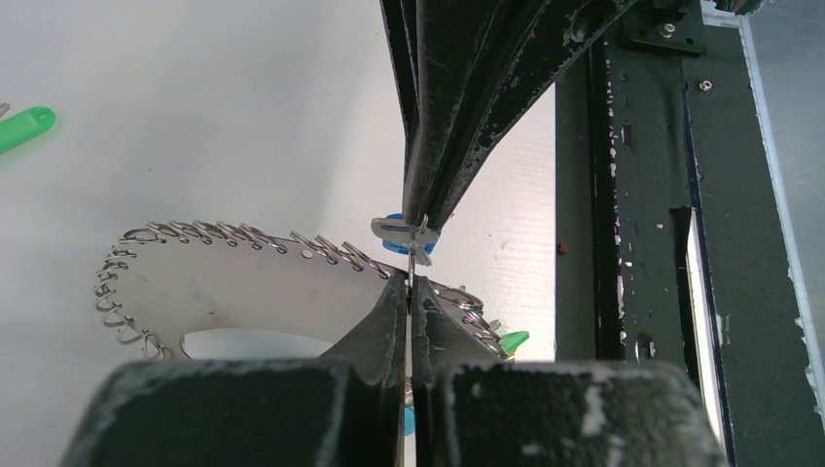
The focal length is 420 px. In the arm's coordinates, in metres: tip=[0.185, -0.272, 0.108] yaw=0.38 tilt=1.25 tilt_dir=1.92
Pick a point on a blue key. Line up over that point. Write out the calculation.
Blue key: pixel (398, 232)
Where the gripper would land: (397, 328)
Gap right in the image ≈ -0.004 m
Gap up in the image ≈ 0.016 m
Image right, in the arm's axes = (cos(yaw), sin(yaw)) = (cos(0.38), sin(0.38)) = (0.929, 0.371)
Image up, in the arm's axes = (-sin(yaw), cos(yaw)) = (-0.371, 0.929)
Move = gap right * image right + gap up * image up = -0.004 * (0.929, 0.371) + 0.016 * (-0.371, 0.929) = (-0.010, 0.013) m
Target = tip + move = (0.185, -0.272) + (-0.010, 0.013) = (0.175, -0.259) m
Distance to move = sqrt((-0.010)^2 + 0.013^2) = 0.016 m
Lined up to begin with (within 0.02 m)? 0.016 < 0.02, so yes
